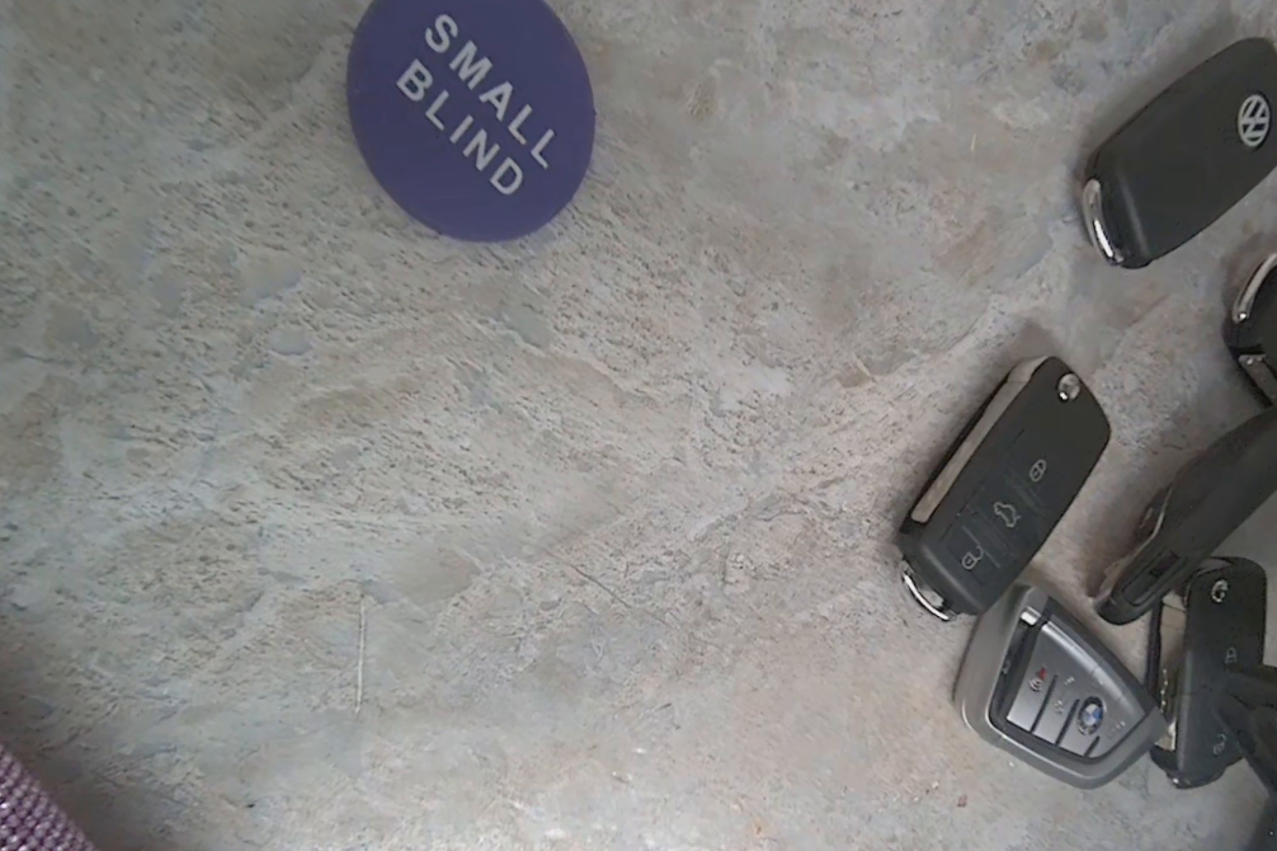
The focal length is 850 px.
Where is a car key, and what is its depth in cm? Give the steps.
Position in the image: (1013, 471)
Opposite edges: (918, 601), (1084, 380)
Size in pixels = √((1084 - 918)² + (601 - 380)²) = 276 px
Actual size ≈ 6.7 cm
Distance = focal length × actual size / size in pixels = 850 × 6.7 / 276 = 20.6 cm
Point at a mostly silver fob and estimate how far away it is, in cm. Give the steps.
Position in the image: (1055, 699)
Opposite edges: (1003, 748), (1102, 644)
Size in pixels = √((1102 - 1003)² + (748 - 644)²) = 144 px
Actual size ≈ 3.9 cm
Distance = focal length × actual size / size in pixels = 850 × 3.9 / 144 = 23.0 cm
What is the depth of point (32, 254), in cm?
14.6
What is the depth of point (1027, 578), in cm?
24.2
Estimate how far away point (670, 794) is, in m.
0.21
